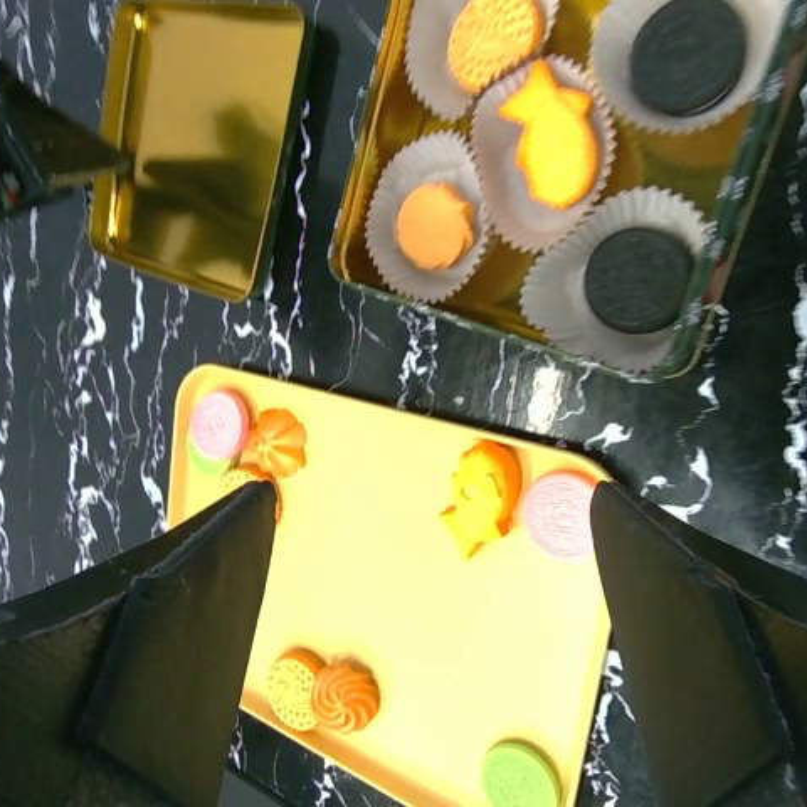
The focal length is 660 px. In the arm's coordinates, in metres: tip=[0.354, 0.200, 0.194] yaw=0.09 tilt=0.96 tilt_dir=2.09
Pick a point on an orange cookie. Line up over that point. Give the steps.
Orange cookie: pixel (434, 226)
Spot straight below the gripper: (635, 441)
Offset right in the image ≈ -0.092 m
Offset up in the image ≈ 0.106 m
Image right, in the arm's axes = (cos(yaw), sin(yaw)) = (cos(0.09), sin(0.09)) = (0.996, 0.090)
Image up, in the arm's axes = (-sin(yaw), cos(yaw)) = (-0.090, 0.996)
Move = offset right · image right + offset up · image up = -0.092 · (0.996, 0.090) + 0.106 · (-0.090, 0.996) = (-0.101, 0.097) m
Target = tip + move = (0.354, 0.200) + (-0.101, 0.097) = (0.253, 0.297) m
Distance to move = √((-0.101)² + 0.097²) = 0.140 m
Lined up before moving (within 0.02 m)? 0.140 ≥ 0.02, so no
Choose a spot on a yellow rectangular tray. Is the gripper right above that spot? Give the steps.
Yellow rectangular tray: pixel (202, 96)
Spot straight below the gripper: (635, 441)
Offset right in the image ≈ -0.277 m
Offset up in the image ≈ 0.219 m
Image right, in the arm's axes = (cos(yaw), sin(yaw)) = (cos(0.09), sin(0.09)) = (0.996, 0.090)
Image up, in the arm's axes = (-sin(yaw), cos(yaw)) = (-0.090, 0.996)
Move = offset right · image right + offset up · image up = -0.277 · (0.996, 0.090) + 0.219 · (-0.090, 0.996) = (-0.296, 0.193) m
Target = tip + move = (0.354, 0.200) + (-0.296, 0.193) = (0.058, 0.393) m
Distance to move = √((-0.296)² + 0.193²) = 0.353 m
Lined up (within 0.02 m)? 0.353 ≥ 0.02, so no
